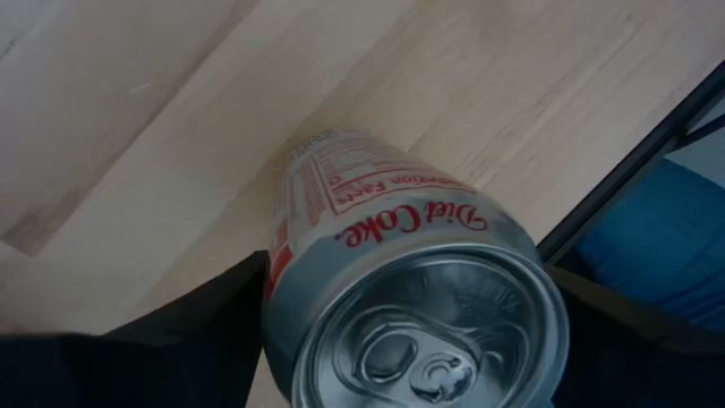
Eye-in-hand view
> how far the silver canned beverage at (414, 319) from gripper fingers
About 0.042 meters
